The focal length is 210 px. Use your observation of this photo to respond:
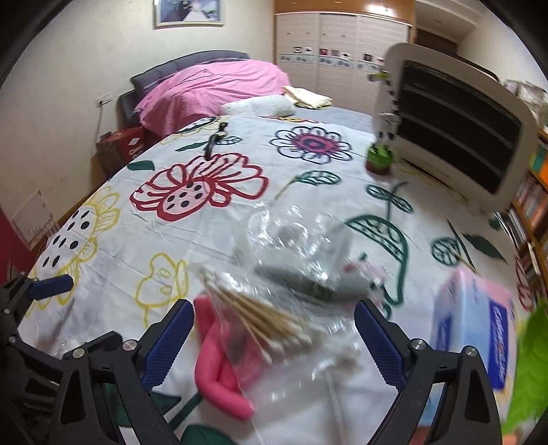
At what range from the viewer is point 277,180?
262mm

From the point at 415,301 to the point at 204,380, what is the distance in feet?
0.58

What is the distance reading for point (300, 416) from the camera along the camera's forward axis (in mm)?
103

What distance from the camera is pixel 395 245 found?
0.19m

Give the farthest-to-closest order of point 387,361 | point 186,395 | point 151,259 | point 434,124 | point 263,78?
point 263,78
point 434,124
point 151,259
point 186,395
point 387,361

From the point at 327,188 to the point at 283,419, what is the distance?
0.24 m

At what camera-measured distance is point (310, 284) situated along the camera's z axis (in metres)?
0.14

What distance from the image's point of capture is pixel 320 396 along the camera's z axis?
0.367 feet

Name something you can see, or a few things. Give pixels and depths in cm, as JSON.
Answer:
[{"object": "pink foam curlers", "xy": [219, 359], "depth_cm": 10.9}]

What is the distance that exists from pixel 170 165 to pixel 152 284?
22.8 centimetres

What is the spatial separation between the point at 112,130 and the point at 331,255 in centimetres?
229.3

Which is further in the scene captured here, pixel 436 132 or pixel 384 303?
pixel 436 132

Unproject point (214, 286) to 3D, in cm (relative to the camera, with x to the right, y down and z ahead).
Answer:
(-3.9, 3.0, 13.2)

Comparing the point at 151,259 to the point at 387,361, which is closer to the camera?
the point at 387,361

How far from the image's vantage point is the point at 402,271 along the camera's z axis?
0.17 m

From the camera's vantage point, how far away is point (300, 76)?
281.0cm

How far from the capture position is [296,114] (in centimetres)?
165.7

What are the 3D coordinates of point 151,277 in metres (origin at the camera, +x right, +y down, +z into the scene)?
(-0.117, 0.034, 0.173)
